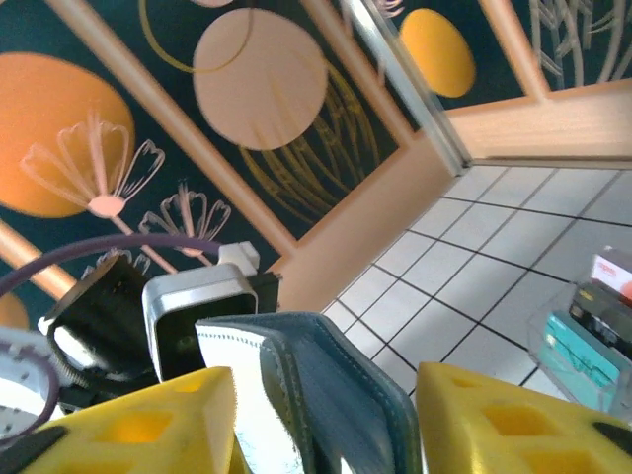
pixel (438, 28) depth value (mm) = 669
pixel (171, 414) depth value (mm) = 68
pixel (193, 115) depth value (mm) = 708
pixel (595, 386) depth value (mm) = 323
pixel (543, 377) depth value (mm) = 397
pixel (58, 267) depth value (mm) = 671
